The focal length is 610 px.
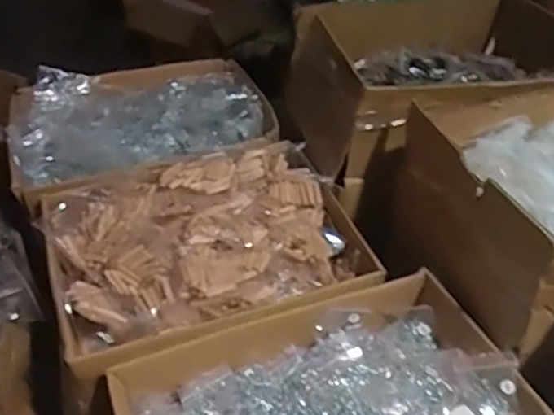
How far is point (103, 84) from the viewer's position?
850 millimetres

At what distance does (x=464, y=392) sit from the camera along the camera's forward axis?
521mm

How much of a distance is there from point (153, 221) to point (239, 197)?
102 mm

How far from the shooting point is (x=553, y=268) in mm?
456

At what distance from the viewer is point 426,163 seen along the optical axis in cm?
64.6

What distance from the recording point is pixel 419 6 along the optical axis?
2.726ft

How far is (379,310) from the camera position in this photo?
59.3 cm

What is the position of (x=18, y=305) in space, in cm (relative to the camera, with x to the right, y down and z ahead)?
(-27.2, 10.3, 63.8)

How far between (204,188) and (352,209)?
0.177m

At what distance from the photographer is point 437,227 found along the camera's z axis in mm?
670

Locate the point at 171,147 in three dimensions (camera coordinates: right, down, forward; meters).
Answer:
(-0.129, -0.073, 0.750)

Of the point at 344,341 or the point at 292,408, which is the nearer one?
the point at 292,408

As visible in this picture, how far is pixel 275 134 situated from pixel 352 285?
26.7cm

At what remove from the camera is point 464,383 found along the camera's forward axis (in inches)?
20.47

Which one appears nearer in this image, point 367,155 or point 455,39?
point 367,155

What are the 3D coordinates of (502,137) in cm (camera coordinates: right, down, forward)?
(24.0, -7.5, 66.3)

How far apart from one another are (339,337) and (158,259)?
0.622 ft

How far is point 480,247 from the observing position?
2.041ft

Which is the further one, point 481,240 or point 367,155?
point 367,155

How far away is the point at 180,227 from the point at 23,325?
0.649 ft

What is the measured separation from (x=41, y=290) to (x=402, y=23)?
0.574m

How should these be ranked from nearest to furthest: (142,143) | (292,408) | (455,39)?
(292,408) < (142,143) < (455,39)

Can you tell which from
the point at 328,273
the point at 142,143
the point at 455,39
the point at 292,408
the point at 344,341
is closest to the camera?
the point at 292,408
